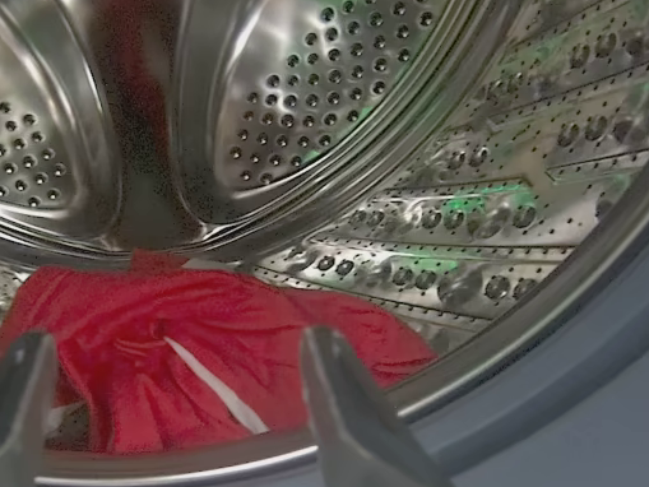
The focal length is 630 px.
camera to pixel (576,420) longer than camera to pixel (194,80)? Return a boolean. false
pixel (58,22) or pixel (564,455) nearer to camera pixel (564,455)
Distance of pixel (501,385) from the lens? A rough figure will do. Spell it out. twenty-three centimetres
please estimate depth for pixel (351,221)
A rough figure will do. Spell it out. fifty-one centimetres
